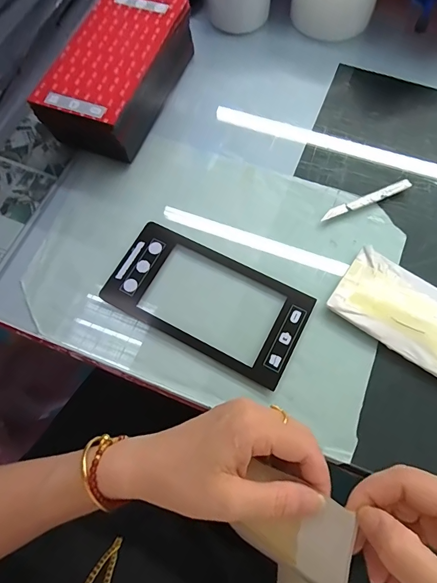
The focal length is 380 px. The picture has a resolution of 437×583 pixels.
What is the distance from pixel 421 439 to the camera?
334mm

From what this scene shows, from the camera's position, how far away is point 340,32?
52.4cm

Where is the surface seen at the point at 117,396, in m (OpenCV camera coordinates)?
(-0.160, 0.167, 0.603)

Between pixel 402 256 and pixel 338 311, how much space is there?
4.01 inches

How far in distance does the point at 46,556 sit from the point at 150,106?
492mm

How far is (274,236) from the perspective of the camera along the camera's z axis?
0.414 m

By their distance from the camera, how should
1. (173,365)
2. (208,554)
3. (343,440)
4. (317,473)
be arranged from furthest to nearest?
(208,554) → (173,365) → (343,440) → (317,473)

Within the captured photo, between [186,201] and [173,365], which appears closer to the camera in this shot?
[173,365]

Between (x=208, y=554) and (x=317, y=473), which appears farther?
(x=208, y=554)

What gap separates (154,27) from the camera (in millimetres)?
422

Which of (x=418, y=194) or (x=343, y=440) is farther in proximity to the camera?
(x=418, y=194)

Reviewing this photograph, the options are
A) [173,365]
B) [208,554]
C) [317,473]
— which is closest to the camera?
[317,473]

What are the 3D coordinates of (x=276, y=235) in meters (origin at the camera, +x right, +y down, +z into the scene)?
(0.064, -0.062, 0.414)

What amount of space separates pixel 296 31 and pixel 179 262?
42.0cm

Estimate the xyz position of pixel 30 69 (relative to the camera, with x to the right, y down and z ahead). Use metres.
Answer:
(-0.243, -0.287, 0.481)

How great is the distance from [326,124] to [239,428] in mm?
387

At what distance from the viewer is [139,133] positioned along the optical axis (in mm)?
442

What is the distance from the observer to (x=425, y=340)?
13.75 inches

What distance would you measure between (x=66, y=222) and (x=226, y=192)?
7.25 inches

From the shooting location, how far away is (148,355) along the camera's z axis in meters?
0.377

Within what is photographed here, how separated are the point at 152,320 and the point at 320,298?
6.71 inches

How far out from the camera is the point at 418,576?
0.594ft

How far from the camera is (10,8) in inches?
16.67
